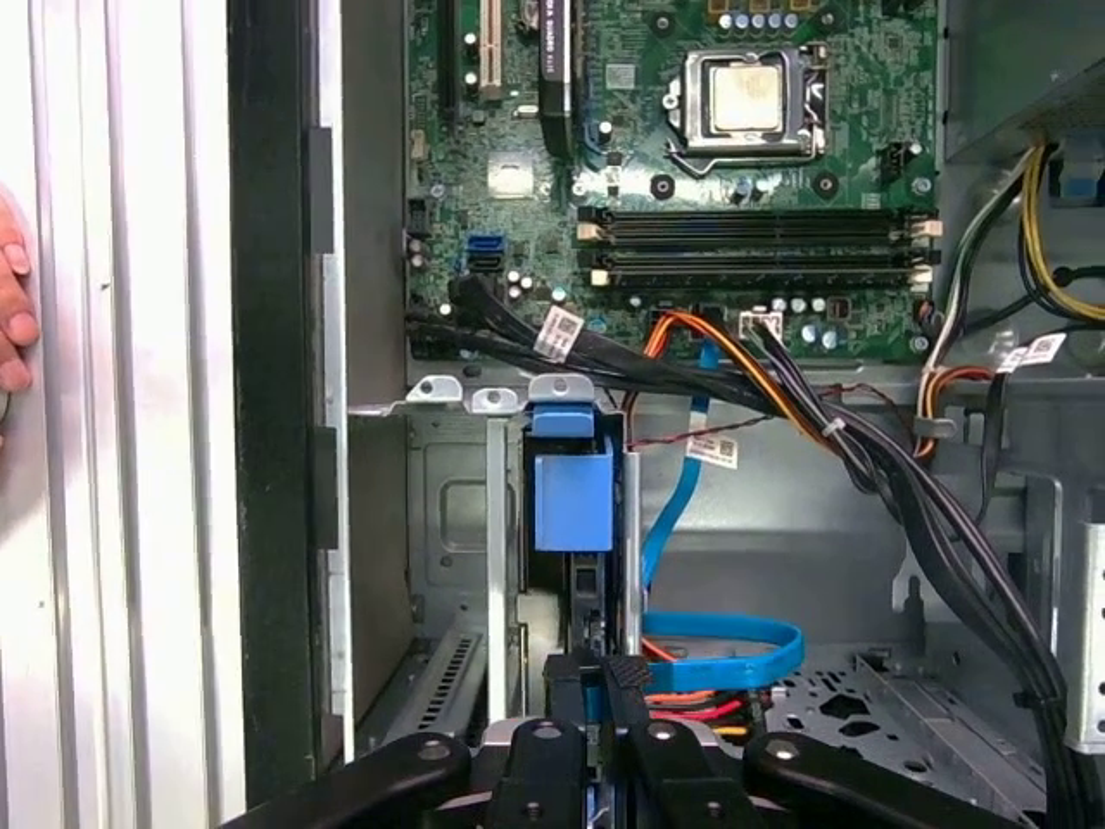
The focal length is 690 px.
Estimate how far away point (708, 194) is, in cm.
31.7
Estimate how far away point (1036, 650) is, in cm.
21.0
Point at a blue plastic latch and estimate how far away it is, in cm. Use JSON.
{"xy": [574, 484], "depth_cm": 18.5}
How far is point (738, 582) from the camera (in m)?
0.343
